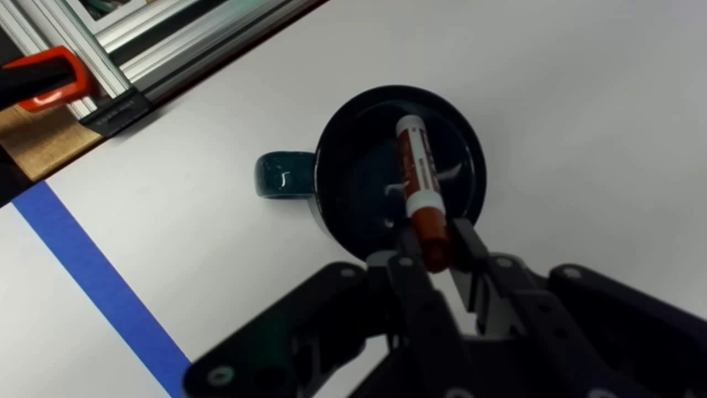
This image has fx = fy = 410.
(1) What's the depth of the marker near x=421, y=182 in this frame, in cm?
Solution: ~19.0 centimetres.
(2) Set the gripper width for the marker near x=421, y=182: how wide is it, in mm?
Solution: ~16 millimetres.
